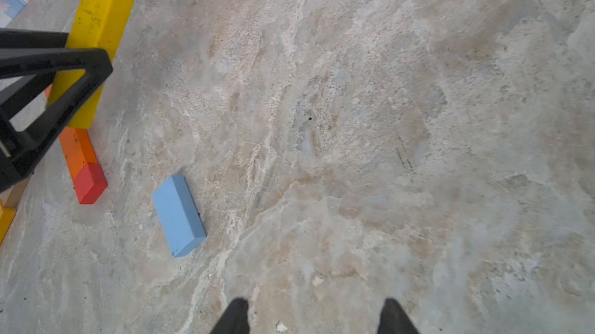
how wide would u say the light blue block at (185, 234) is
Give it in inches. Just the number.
1.3

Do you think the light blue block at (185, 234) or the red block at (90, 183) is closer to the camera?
light blue block

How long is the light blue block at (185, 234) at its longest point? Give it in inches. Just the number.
2.5

